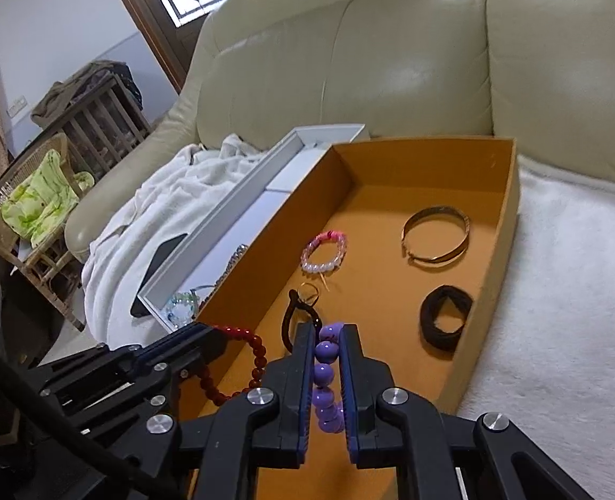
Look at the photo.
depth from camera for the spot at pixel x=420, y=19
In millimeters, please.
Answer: Somewhere near 350 mm.
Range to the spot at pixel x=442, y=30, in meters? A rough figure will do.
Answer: Close to 0.33 m.
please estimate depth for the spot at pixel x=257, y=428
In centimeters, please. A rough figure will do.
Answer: That's 7 cm.
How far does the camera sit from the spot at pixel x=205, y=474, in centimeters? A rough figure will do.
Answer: Looks like 5 cm.
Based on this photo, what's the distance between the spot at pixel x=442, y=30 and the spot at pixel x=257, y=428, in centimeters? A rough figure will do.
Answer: ~46 cm
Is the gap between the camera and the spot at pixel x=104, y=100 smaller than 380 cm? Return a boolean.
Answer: true
